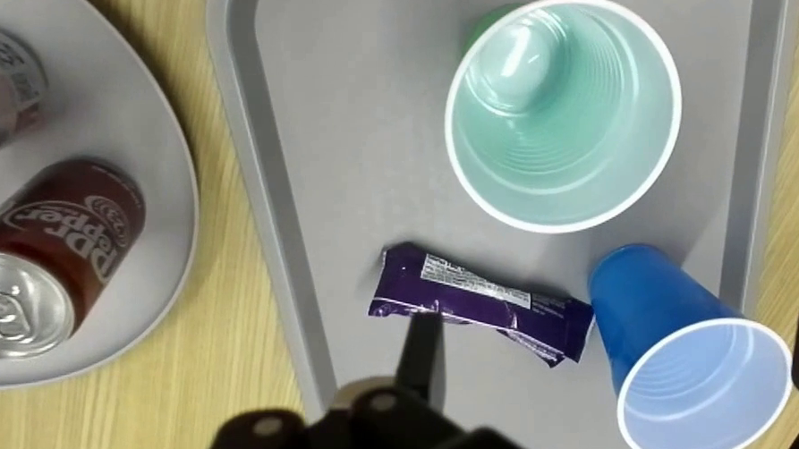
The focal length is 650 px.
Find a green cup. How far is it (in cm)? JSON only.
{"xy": [563, 116], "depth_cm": 34.7}
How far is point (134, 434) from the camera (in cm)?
43.9
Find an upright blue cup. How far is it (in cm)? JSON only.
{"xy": [657, 313], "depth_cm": 34.5}
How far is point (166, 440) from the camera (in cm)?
44.5
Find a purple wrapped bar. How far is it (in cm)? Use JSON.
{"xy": [478, 299], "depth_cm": 39.0}
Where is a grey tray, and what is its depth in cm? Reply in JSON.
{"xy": [339, 143], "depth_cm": 36.3}
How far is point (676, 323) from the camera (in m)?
0.327
